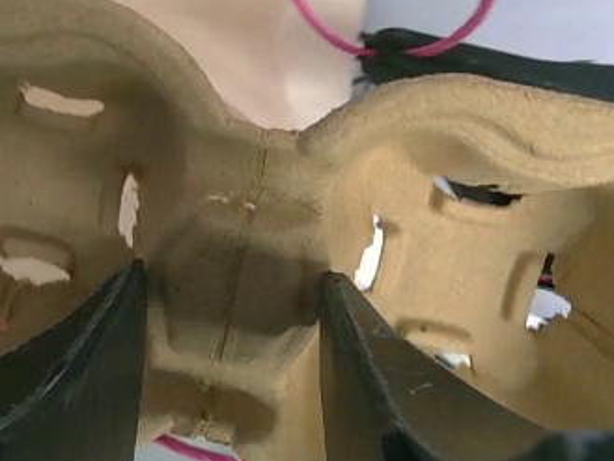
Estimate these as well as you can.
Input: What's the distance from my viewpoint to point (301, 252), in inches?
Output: 5.6 inches
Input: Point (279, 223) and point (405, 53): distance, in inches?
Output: 3.3 inches
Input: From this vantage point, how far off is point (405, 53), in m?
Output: 0.202 meters
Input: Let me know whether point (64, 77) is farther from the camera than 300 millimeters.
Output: Nope
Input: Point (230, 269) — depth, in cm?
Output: 14.2 centimeters
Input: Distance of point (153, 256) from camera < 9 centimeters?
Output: Nope
